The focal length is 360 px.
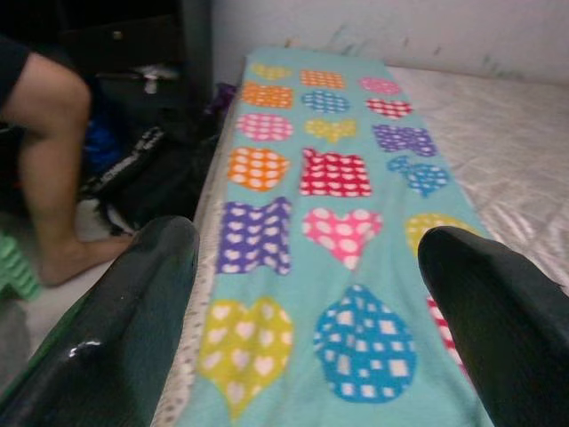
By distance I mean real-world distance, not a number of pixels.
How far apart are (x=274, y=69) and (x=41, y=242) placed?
0.775 meters

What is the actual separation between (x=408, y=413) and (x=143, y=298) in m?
0.369

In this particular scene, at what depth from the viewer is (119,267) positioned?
0.071 meters

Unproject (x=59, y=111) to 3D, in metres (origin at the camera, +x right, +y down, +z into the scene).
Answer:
(-0.461, -0.200, 0.728)

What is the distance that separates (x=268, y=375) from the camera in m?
0.361

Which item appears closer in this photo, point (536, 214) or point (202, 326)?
point (202, 326)

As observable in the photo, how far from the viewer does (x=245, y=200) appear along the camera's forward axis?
22.86 inches

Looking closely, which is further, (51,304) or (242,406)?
(51,304)

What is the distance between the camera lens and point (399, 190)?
0.659 m

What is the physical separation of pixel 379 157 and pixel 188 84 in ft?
1.950

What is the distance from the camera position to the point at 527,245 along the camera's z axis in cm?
58.7

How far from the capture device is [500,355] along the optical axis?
0.226 feet

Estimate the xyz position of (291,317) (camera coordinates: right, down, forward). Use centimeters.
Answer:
(0.5, 12.4, 42.0)

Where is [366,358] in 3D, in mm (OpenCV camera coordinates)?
(87, 162, 391)

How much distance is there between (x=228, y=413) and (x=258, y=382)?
39 mm

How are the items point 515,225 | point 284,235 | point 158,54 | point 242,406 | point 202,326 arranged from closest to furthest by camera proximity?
point 242,406 → point 202,326 → point 284,235 → point 515,225 → point 158,54

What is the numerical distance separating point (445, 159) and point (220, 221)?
0.527m

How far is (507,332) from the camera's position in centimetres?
6.7

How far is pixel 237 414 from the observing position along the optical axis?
32.8cm

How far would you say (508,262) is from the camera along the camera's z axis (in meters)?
0.073

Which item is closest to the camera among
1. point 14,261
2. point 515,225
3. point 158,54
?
point 515,225

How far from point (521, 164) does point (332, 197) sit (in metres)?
0.500

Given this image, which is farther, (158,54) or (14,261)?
(158,54)
